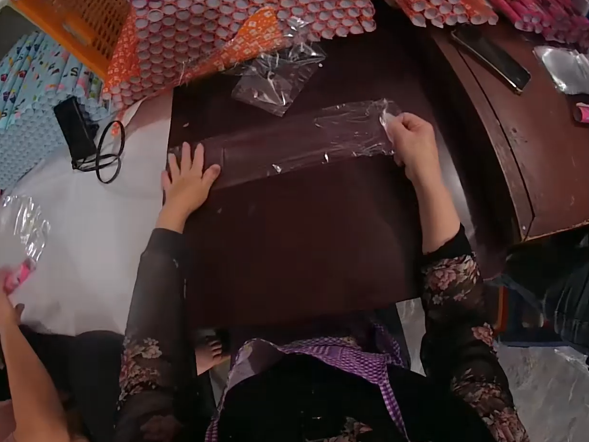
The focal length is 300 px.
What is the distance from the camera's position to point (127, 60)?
540mm

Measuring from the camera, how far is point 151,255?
16.02 inches

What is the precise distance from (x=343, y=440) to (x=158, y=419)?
0.612ft

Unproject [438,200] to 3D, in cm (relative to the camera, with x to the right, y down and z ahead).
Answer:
(19.1, -3.0, 35.6)

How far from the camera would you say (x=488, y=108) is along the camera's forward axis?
0.369 meters

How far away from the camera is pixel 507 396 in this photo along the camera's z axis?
0.633 feet

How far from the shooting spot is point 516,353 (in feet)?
2.999

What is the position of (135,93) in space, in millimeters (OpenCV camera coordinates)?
(-369, -314, 582)

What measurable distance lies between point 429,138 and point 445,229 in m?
0.123

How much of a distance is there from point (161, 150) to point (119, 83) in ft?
0.675

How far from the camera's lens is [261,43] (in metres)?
0.504

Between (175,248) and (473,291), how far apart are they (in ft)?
1.447

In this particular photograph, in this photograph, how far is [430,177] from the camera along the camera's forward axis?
1.174 feet

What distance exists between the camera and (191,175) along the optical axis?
502mm

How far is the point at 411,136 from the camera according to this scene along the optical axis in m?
0.364

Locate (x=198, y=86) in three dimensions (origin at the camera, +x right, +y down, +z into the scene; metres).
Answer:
(-0.215, -0.318, 0.613)
